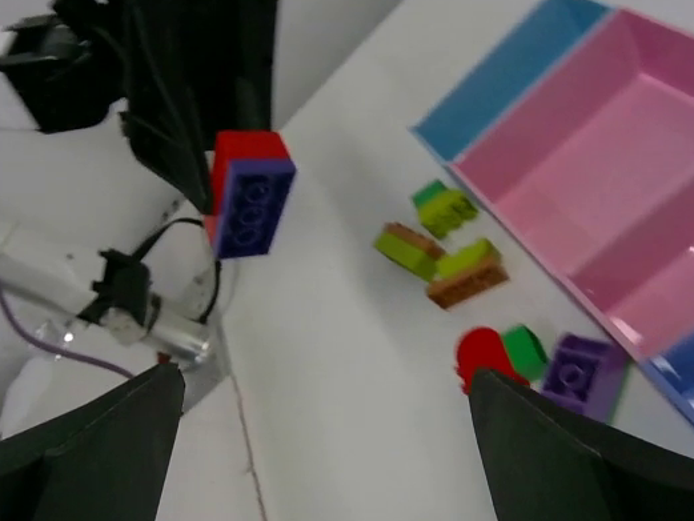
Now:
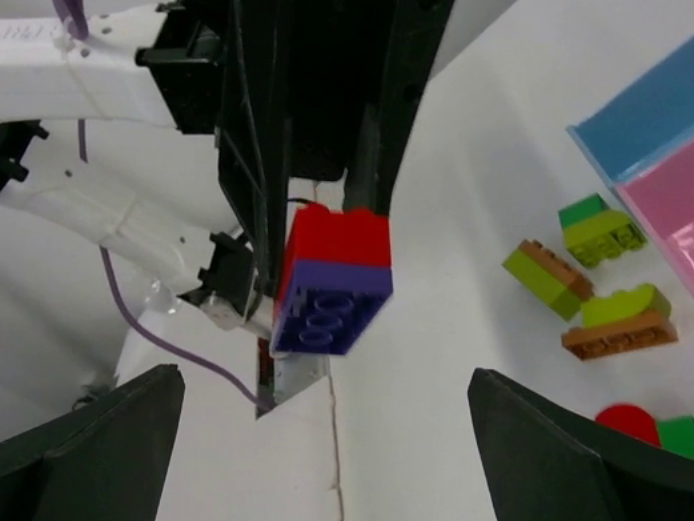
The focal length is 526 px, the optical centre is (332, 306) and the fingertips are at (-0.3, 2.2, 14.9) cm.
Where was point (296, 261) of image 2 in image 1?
[228, 161]
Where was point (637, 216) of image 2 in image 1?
[469, 186]
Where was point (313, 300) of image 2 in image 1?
[245, 192]
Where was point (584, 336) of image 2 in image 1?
[441, 285]
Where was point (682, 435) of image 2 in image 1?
[520, 341]
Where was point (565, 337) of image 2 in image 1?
[428, 289]
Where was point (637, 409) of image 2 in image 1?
[487, 329]
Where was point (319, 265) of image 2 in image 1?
[244, 161]
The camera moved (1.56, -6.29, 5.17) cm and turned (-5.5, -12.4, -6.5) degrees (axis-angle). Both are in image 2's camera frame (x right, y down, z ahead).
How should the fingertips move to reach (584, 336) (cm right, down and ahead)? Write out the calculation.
Match in image 1: (441, 285)
Lens distortion: small
With the camera's turn undone = (441, 285) rotated by (5.5, 12.4, 6.5) degrees = (573, 251)
Disparity in y = 251 - 336 = -85 px
Pixels from centre = 251 - 306 = -55 px
Depth = (focal length * move down - pixels from centre * move ahead) / disparity = (526 * (-6.29) - (-55) * 5.17) / (-85) = (-3308.54 - (-284.35)) / (-85) = -3024.19 / (-85) = 35.6 cm
Right of the camera: about 17.2 cm
Down from the camera: about 2.1 cm
From the fingertips = (right, down, depth) - fingertips = (17.2, 2.1, 35.6) - (-0.3, 2.2, 14.9) = (17.5, -0.1, 20.7) cm
Between the fingers? no
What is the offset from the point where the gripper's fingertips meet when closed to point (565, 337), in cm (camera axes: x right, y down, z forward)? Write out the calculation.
Match in image 1: (428, 289)
Lens distortion: small
With the camera's turn undone = (428, 289) rotated by (5.5, 12.4, 6.5) degrees = (558, 254)
Disparity in y = 254 - 337 = -83 px
Pixels from centre = 254 - 306 = -52 px
Depth = (focal length * move down - pixels from centre * move ahead) / disparity = (526 * (-6.29) - (-52) * 5.17) / (-83) = (-3308.54 - (-268.84)) / (-83) = -3039.7 / (-83) = 36.6 cm
Right of the camera: about 16.4 cm
Down from the camera: about 2.2 cm
From the fingertips = (right, down, depth) - fingertips = (16.4, 2.2, 36.6) - (-0.3, 2.2, 14.9) = (16.7, 0.0, 21.7) cm
Between the fingers? no
